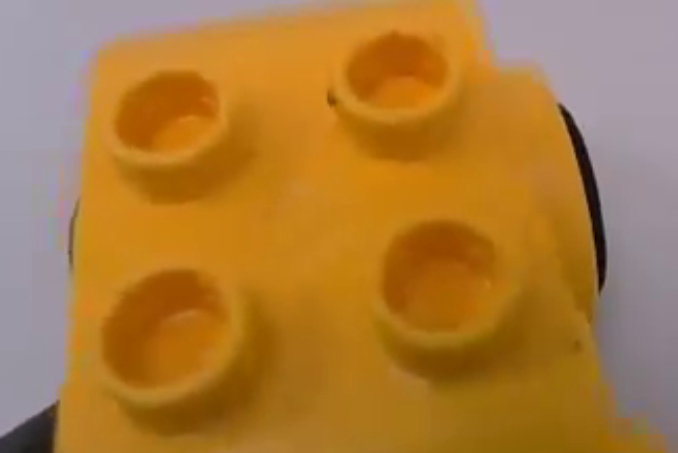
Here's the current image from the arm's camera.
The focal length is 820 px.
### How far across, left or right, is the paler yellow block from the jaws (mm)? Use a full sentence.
Seen from the wrist camera, the paler yellow block is offset from the fingertips by 8 millimeters to the left.

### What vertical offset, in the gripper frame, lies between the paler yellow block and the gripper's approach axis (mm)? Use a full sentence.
In the wrist view, the vertical jog that puts the tool tip in line with the paler yellow block is 26 millimeters up.

